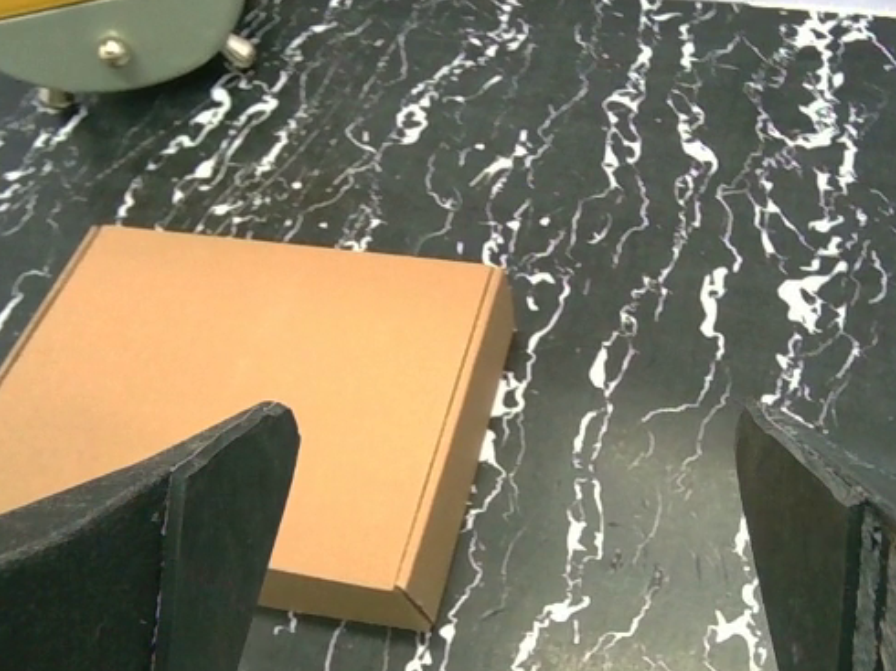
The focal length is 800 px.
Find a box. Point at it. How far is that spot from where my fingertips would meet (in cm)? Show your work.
Where the fingertips would meet: at (510, 420), depth ≈ 14.9 cm
Box: at (192, 326), depth ≈ 43.5 cm
Forward = object depth − fingertip depth = 43.5 − 14.9 = 28.6 cm
Right of the fingertips ≈ -19.0 cm
Down from the fingertips ≈ -1.8 cm
Straight-line distance = √(forward² + right² + down²) = √(28.6² + (-19.0)² + (-1.8)²) = 34.4 cm
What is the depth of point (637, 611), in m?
0.388
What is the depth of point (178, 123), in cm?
62.8
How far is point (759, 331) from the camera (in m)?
0.471
